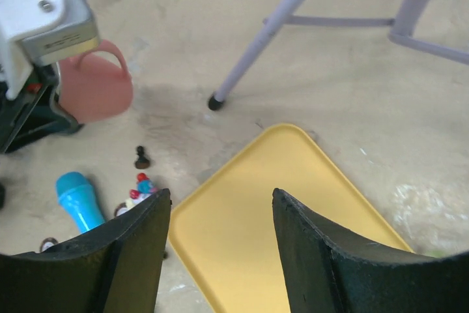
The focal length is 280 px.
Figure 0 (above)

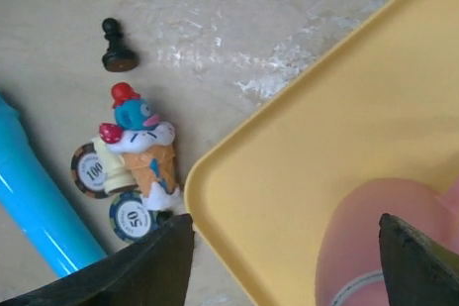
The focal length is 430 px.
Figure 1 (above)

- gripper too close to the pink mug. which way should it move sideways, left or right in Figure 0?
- right
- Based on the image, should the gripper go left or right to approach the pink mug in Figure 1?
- right
